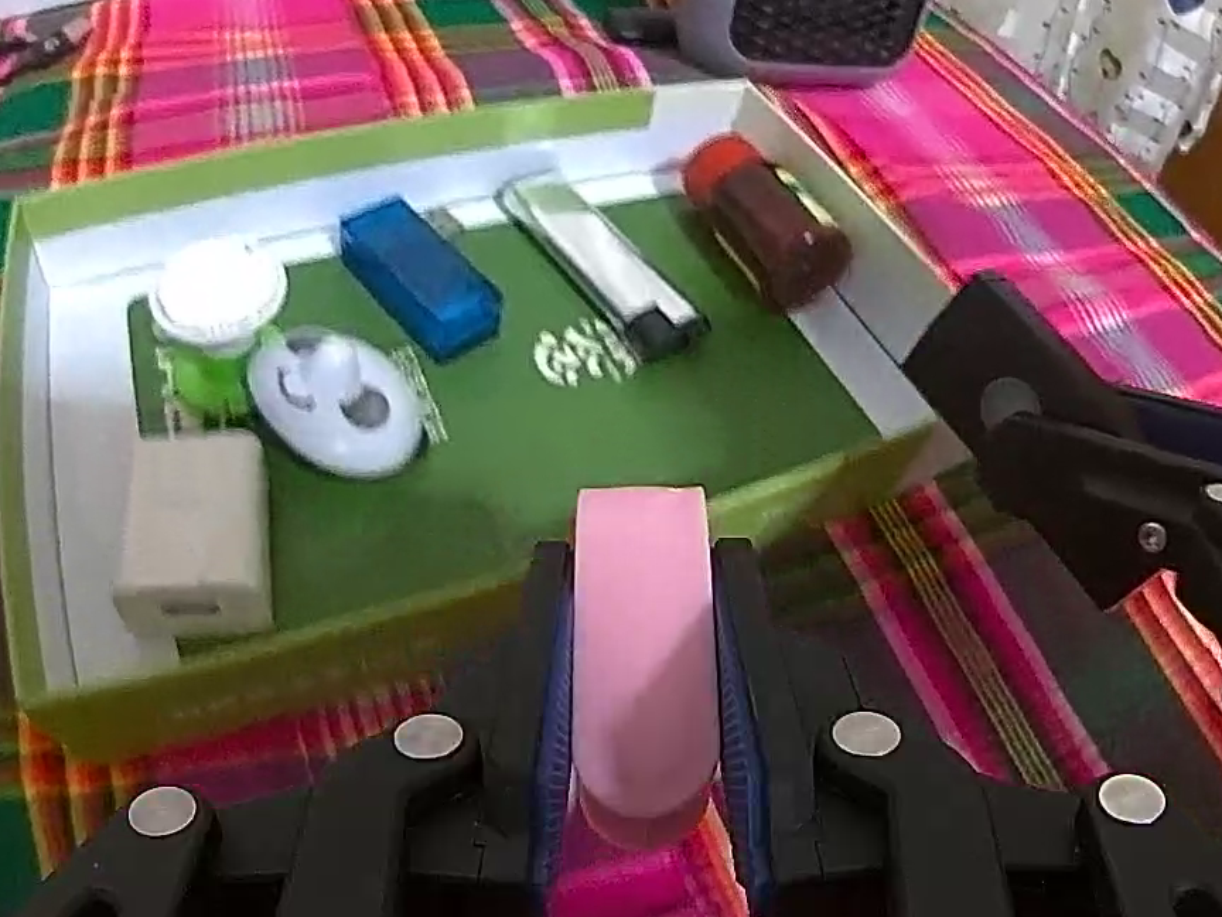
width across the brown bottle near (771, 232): 27 millimeters
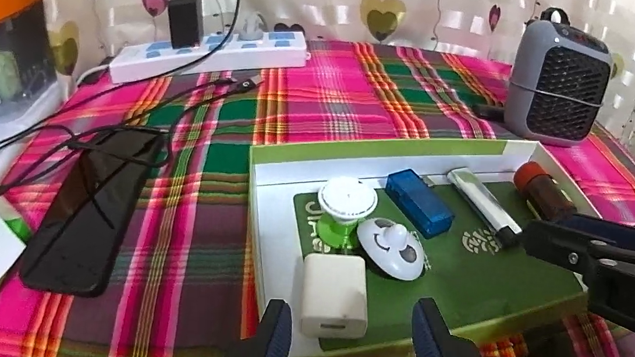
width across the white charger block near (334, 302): 32 millimeters
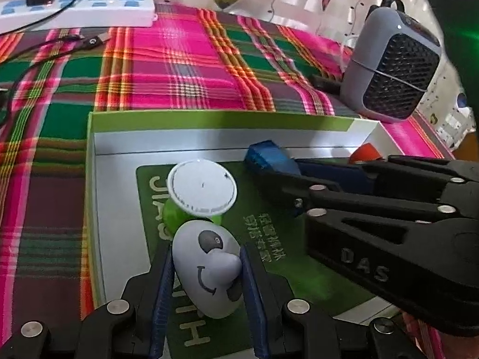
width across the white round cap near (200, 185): 34 millimeters
